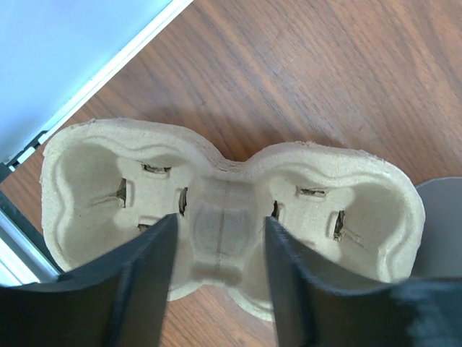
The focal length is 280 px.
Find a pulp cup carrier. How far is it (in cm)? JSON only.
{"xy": [224, 181], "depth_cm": 13.5}
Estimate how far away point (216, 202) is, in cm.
13.4
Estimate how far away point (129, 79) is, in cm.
21.5
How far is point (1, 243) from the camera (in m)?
0.254
